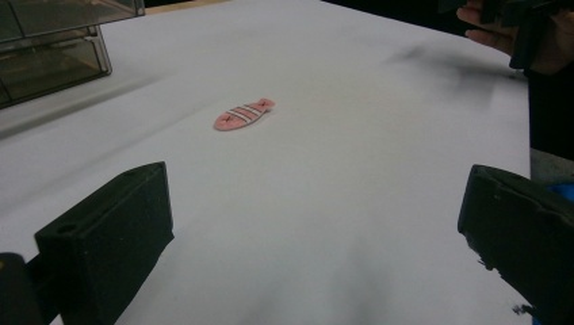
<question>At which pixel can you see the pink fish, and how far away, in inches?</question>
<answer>(243, 114), 10.0 inches</answer>
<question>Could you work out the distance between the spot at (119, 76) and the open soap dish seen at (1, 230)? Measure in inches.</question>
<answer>I can't tell, because I don't see any open soap dish.</answer>
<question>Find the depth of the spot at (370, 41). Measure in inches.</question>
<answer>~17.8 inches.</answer>
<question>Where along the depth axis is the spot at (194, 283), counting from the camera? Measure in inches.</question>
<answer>~5.5 inches.</answer>
